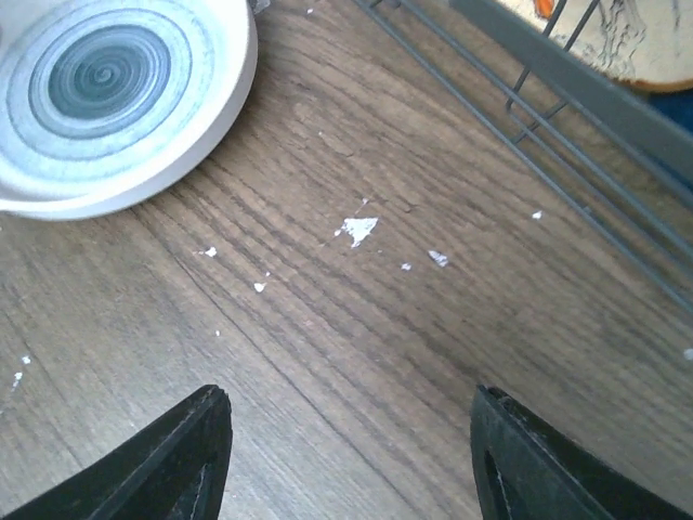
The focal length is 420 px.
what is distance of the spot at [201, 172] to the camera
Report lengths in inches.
Approx. 9.2 in

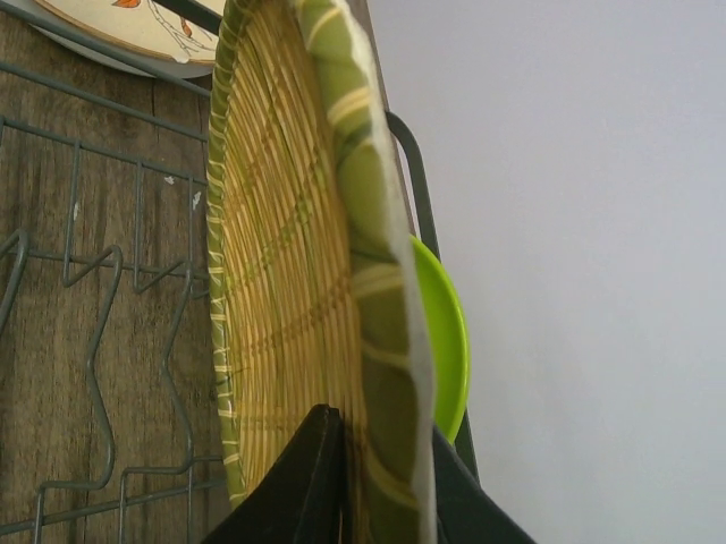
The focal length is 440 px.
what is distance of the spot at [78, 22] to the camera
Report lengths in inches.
Approx. 8.7 in

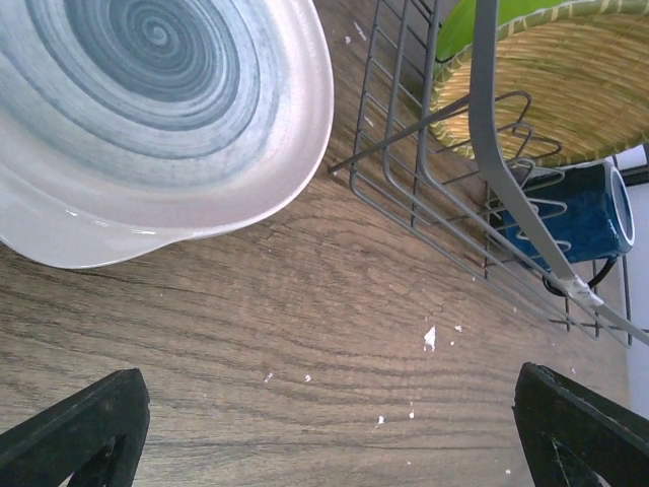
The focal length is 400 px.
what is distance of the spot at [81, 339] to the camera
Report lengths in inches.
Approx. 5.9 in

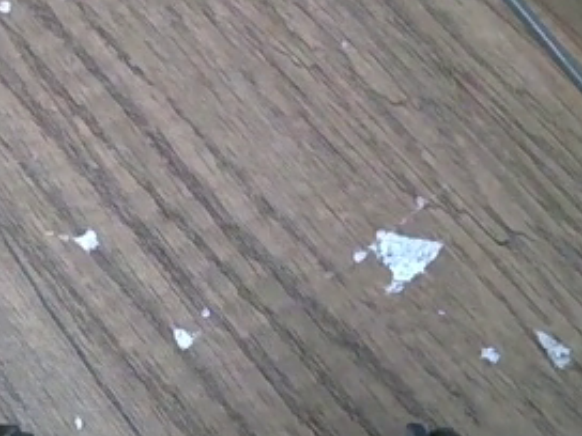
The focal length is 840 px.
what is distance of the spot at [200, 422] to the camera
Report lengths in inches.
Approx. 7.5 in

